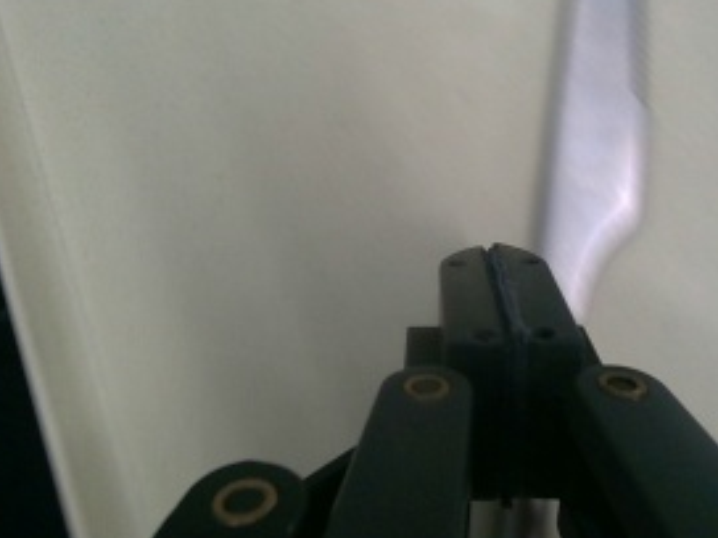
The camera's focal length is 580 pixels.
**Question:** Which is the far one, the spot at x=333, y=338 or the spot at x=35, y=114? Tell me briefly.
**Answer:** Looks like the spot at x=35, y=114.

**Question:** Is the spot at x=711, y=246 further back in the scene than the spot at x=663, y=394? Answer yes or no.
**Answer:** Yes.

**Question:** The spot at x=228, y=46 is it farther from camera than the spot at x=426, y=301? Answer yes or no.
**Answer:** Yes.

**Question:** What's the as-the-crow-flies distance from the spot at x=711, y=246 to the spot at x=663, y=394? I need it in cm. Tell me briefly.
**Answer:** Approximately 7 centimetres.

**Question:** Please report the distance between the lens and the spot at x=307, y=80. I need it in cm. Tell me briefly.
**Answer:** Depth: 15 centimetres.

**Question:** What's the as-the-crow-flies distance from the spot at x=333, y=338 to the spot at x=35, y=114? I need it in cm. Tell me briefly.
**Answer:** Just about 11 centimetres.

